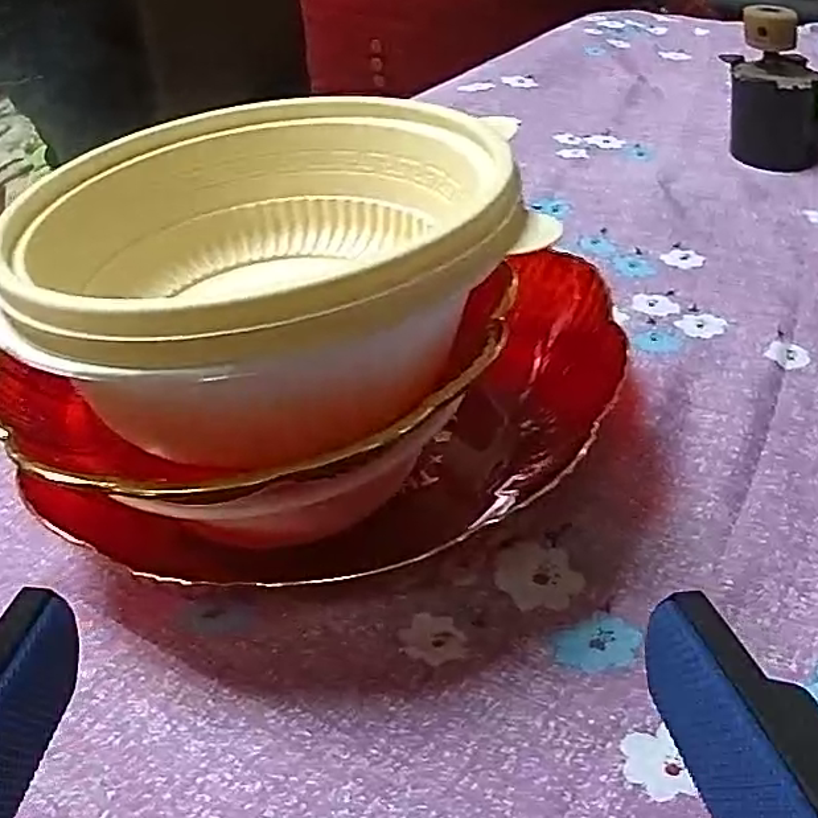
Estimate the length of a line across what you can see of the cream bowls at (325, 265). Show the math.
Physical size: about 12.3 cm
Edges: (19, 357), (527, 206)
Apparent size = sqrt((527 - 19)^2 + (357 - 206)^2) = 530 px
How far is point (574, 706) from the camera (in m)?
0.189
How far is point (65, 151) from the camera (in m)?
1.358
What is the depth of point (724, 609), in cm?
20.5
